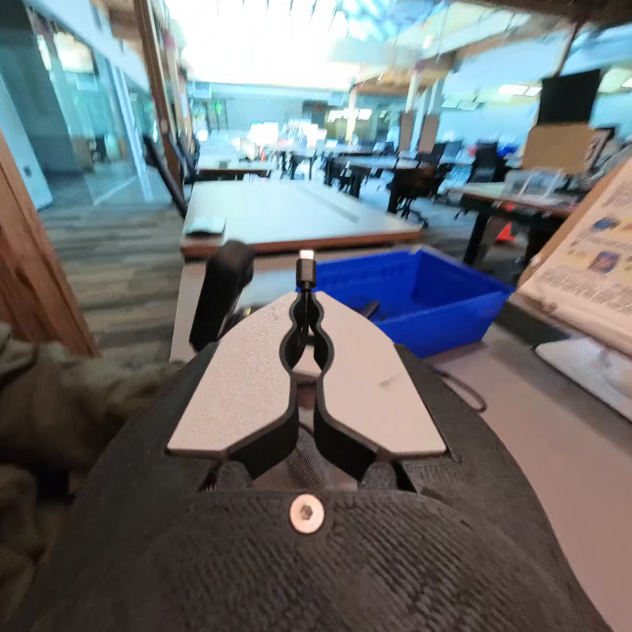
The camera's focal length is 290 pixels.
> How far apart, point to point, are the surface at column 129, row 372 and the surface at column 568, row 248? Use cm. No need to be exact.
approx 60 cm
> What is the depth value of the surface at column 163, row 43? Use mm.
4502 mm, roughly.
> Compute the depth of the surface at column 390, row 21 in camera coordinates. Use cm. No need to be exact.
The surface at column 390, row 21 sits about 497 cm away.
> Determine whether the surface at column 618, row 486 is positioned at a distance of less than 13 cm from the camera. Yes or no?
No.
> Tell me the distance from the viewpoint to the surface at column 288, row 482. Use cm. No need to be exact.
The surface at column 288, row 482 sits about 29 cm away.
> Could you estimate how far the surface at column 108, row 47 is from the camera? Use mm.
Roughly 4675 mm from the viewpoint.
